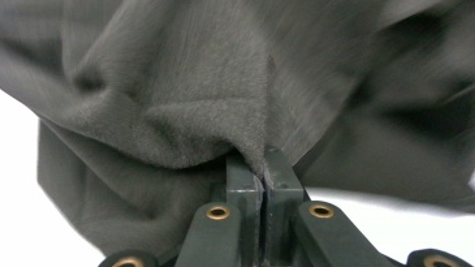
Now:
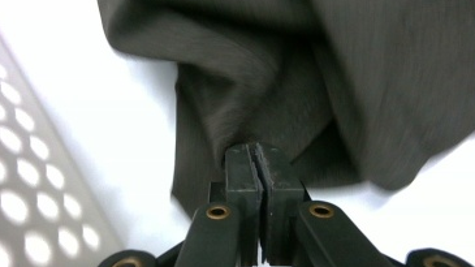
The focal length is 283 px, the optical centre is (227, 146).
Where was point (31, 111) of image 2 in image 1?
out of view
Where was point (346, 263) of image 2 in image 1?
on the gripper
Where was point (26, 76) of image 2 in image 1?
out of view
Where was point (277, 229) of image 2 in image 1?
on the gripper
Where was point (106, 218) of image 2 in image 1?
out of view
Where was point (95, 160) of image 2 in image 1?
out of view
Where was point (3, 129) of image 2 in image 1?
out of view
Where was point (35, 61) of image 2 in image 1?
out of view
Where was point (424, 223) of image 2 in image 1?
out of view
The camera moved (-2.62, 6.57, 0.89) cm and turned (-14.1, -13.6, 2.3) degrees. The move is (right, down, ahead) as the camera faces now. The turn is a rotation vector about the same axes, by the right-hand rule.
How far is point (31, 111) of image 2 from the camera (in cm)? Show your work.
Match in image 1: out of view, so can't triangulate
Estimated depth ~ 13.2 cm
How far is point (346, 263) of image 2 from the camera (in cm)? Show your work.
Match in image 1: it moves with the camera, so can't triangulate
Estimated depth ~ 5.2 cm
